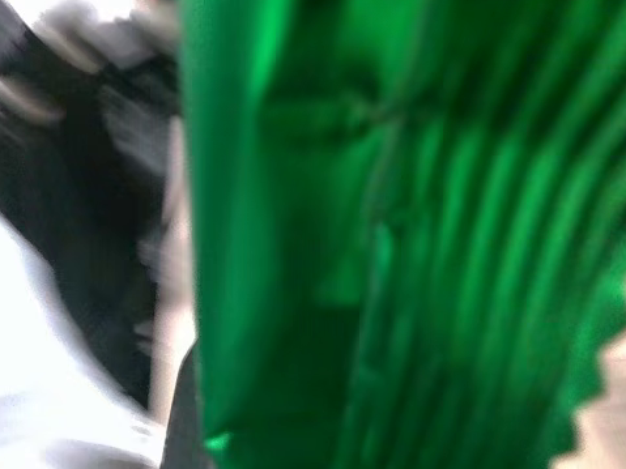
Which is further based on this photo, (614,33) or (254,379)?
(614,33)

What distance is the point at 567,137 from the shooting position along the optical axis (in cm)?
9.5

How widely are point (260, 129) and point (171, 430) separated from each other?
2.06 inches

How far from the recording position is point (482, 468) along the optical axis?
0.085 metres

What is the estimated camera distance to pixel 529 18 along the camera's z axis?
89 millimetres

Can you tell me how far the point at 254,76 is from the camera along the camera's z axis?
9.0 centimetres

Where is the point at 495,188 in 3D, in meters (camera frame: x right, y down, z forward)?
(0.033, -0.008, 0.095)

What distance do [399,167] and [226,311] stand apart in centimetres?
4.4

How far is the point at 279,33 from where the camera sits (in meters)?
0.091

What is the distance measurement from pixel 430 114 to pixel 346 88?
0.050ft

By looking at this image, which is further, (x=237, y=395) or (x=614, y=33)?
(x=614, y=33)

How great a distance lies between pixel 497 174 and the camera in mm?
94

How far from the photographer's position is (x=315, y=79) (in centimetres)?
8.9

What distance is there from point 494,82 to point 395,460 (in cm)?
6.3

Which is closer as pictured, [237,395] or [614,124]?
[237,395]

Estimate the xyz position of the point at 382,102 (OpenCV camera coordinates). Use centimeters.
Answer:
(1.2, -2.3, 8.9)

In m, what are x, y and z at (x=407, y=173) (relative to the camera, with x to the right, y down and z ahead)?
(0.017, -0.011, 0.093)

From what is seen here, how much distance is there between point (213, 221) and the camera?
98mm

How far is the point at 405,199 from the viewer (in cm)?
9.5

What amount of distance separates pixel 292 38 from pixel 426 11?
23mm
